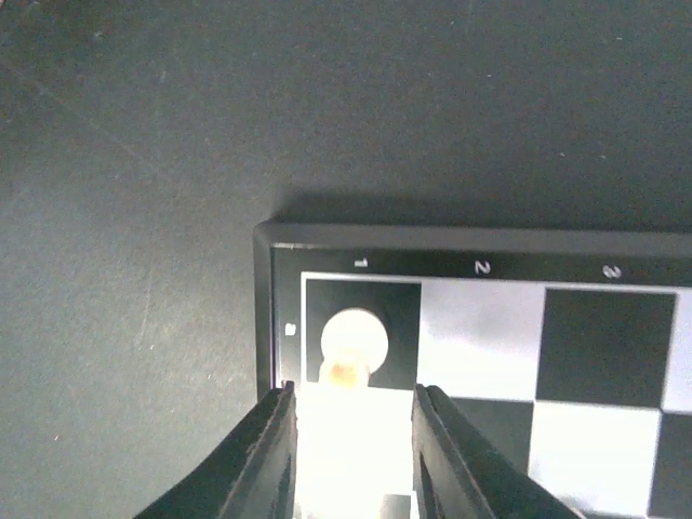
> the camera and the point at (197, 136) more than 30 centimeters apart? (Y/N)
N.
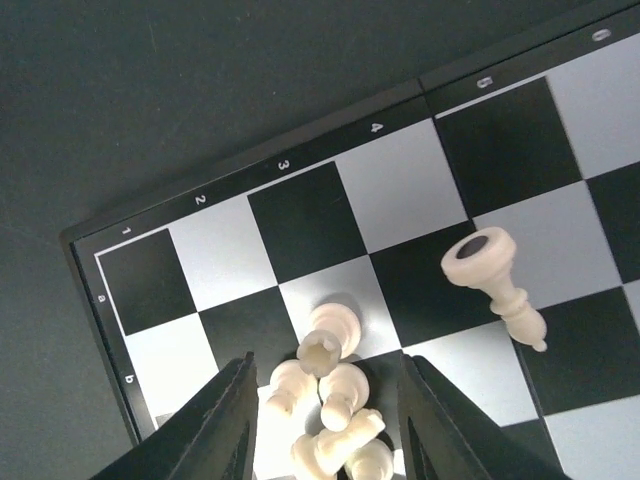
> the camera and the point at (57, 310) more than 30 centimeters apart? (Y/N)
N.
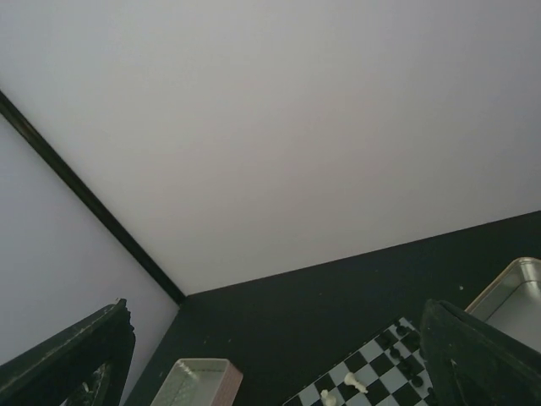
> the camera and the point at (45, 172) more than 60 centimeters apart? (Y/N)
Y.
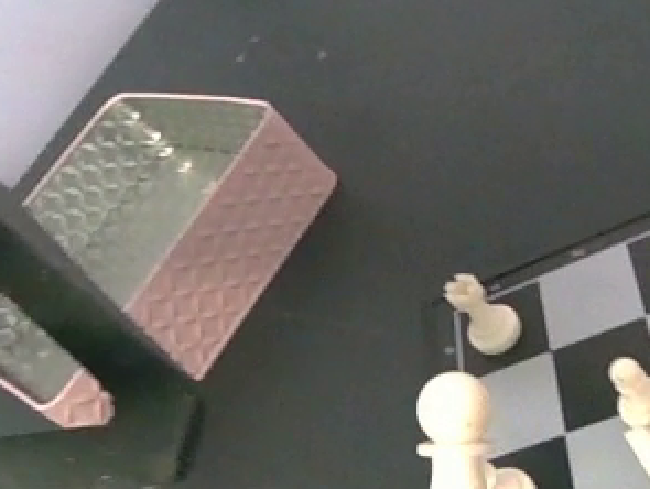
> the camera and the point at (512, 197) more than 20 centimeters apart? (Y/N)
Y.
